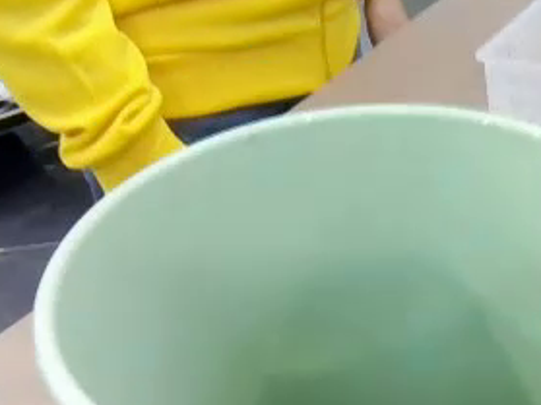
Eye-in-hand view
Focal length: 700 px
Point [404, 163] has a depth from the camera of 12.0 cm.
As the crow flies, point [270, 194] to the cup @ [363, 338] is 3.6 cm.
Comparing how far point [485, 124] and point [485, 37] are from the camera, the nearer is point [485, 124].
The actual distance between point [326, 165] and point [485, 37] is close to 54.0 cm.
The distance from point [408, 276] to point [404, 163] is 2.2 cm.
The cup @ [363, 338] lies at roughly 13.5 cm from the camera.
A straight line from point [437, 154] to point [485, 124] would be 1.0 cm long.
